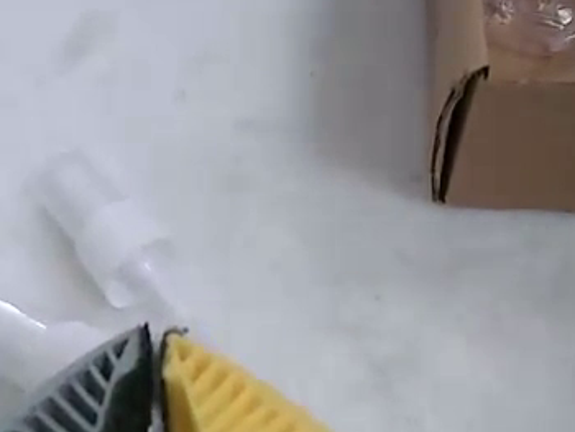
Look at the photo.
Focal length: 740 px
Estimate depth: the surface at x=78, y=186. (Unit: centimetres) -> about 20.8 cm
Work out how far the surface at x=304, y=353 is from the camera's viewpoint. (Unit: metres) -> about 0.183 m
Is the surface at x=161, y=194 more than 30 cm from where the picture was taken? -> no
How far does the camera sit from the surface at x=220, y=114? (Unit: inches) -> about 8.8 in
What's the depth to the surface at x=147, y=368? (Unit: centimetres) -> about 12.5 cm
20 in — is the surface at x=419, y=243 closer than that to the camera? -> yes
